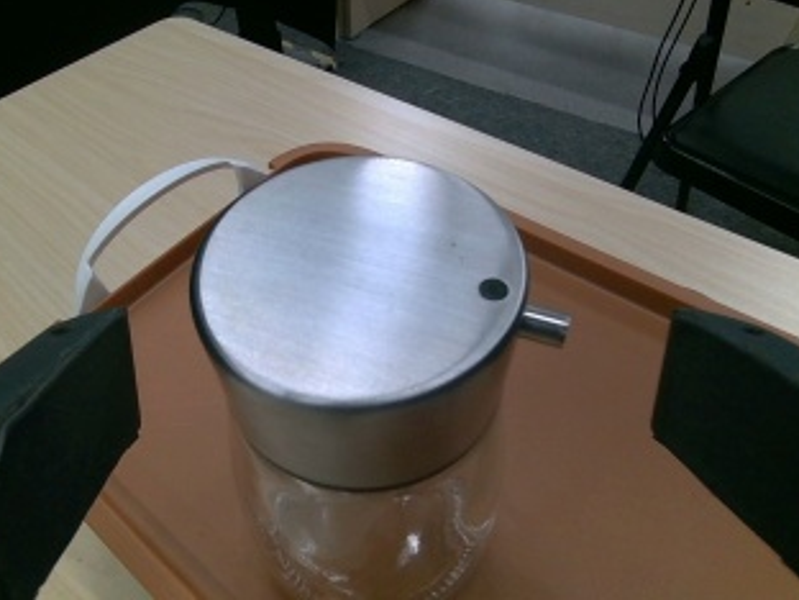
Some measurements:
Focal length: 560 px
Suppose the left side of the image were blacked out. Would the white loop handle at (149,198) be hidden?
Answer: Yes.
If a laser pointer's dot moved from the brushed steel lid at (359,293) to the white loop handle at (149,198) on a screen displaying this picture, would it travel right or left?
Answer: Left.
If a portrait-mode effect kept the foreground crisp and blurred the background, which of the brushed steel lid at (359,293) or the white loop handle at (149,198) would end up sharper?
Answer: The brushed steel lid.
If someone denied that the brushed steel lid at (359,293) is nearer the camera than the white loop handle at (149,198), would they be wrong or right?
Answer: Wrong.
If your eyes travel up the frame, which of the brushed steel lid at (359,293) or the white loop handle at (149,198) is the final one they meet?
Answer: The white loop handle.
